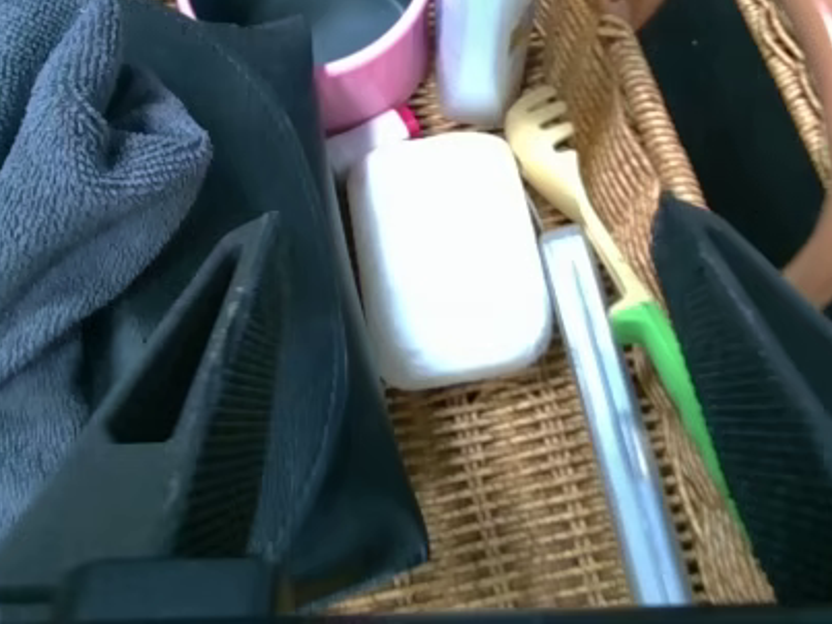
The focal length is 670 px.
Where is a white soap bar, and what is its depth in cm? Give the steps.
Location: (457, 304)
Edge pixels: (427, 139), (470, 382)
Span in the image = sqrt((470 - 427)**2 + (382 - 139)**2) = 247 px
Actual span ~ 8.4 cm
Depth = focal length * actual span / span in the image = 670 * 8.4 / 247 = 22.8 cm
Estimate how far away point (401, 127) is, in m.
0.25
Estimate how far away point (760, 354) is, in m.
0.09
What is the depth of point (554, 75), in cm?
24.7
